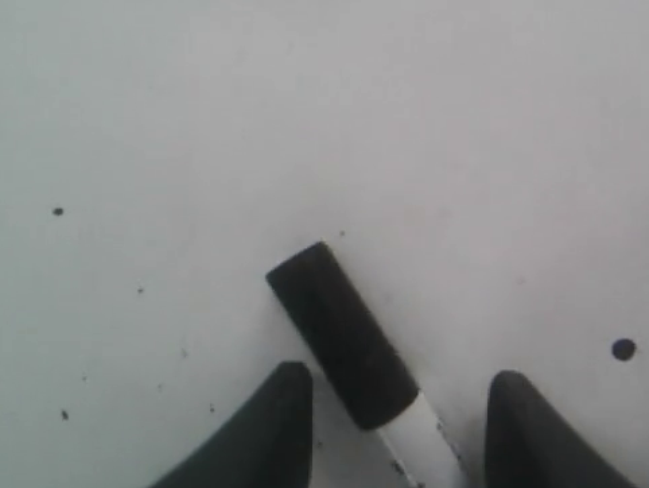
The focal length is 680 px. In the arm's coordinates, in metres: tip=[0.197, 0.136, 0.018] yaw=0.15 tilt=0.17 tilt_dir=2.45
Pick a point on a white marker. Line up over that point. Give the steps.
White marker: pixel (418, 465)
Going straight down, the gripper lands at: (400, 421)
Offset right in the picture ≈ 0.004 m
Offset up in the picture ≈ -0.009 m
Picture right, in the arm's axes = (cos(yaw), sin(yaw)) = (cos(0.15), sin(0.15)) = (0.989, 0.149)
Picture up, in the arm's axes = (-sin(yaw), cos(yaw)) = (-0.149, 0.989)
Move = offset right * picture right + offset up * picture up = 0.004 * (0.989, 0.149) + (-0.009) * (-0.149, 0.989) = (0.005, -0.008) m
Goal = tip + move = (0.197, 0.136) + (0.005, -0.008) = (0.202, 0.128) m
Distance to move = sqrt(0.005^2 + (-0.008)^2) = 0.009 m
Lined up to begin with (within 0.02 m)? 0.009 < 0.02, so yes
